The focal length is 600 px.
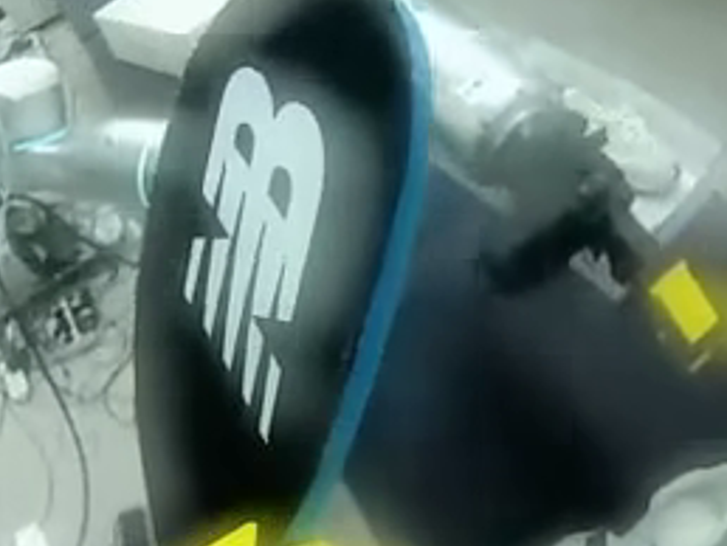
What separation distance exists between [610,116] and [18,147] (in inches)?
30.78

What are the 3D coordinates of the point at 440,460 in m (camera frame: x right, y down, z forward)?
(0.092, 0.211, 0.653)

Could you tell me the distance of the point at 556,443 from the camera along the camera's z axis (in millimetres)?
641

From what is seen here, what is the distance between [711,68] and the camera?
2.148 m

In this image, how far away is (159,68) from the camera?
1.242m

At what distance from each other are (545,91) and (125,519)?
1478 mm

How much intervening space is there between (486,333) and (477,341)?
1.6 cm

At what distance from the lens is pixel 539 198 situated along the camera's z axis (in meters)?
0.362

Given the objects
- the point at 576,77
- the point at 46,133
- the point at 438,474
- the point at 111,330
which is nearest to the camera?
the point at 46,133

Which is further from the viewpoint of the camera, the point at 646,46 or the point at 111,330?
the point at 646,46

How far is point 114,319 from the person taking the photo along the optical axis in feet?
5.963

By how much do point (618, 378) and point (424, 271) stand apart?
29.7 centimetres

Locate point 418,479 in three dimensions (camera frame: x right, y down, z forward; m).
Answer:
(0.066, 0.232, 0.644)

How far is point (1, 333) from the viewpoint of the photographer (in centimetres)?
183.3

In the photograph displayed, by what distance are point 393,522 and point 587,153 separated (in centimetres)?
44.8

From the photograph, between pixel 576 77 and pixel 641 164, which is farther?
pixel 576 77

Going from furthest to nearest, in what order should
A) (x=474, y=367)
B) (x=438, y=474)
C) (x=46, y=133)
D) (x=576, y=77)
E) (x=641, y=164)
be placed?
(x=576, y=77) > (x=641, y=164) > (x=474, y=367) > (x=438, y=474) > (x=46, y=133)

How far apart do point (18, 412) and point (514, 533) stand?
169.0cm

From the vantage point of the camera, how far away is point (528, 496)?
610 millimetres

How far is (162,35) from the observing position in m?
1.128

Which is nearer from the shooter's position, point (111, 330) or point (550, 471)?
point (550, 471)

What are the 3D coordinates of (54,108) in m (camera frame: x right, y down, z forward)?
(-0.304, -0.172, 0.525)

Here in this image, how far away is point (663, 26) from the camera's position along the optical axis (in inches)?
92.93
